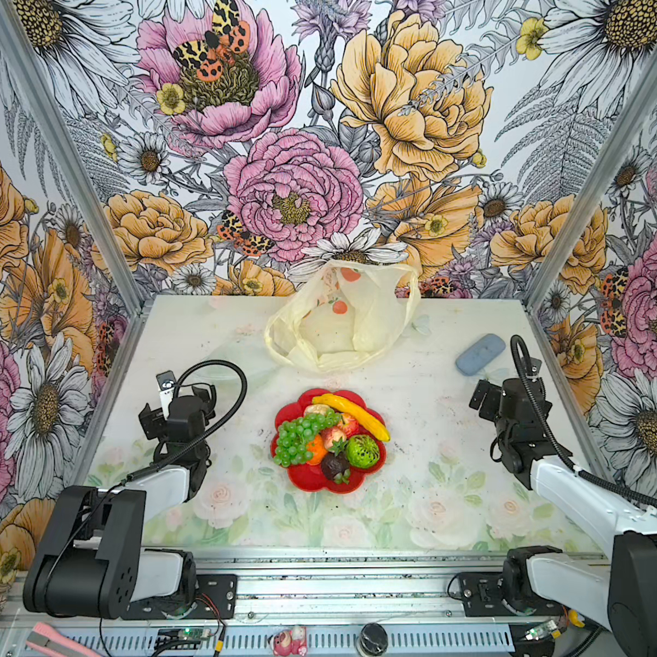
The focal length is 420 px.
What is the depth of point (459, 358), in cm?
108.5
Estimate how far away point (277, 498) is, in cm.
86.9
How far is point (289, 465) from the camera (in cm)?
86.4
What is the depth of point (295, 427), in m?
0.88
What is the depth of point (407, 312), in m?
1.02
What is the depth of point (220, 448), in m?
0.94
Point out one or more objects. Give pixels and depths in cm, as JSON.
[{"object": "grey-blue oval case", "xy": [476, 357], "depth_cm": 106.8}]
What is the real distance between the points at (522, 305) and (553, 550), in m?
0.78
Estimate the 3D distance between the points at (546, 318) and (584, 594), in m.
0.86
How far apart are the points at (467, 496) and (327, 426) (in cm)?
33.1
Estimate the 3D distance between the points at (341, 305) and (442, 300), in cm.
31.3
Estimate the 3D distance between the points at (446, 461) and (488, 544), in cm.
18.1
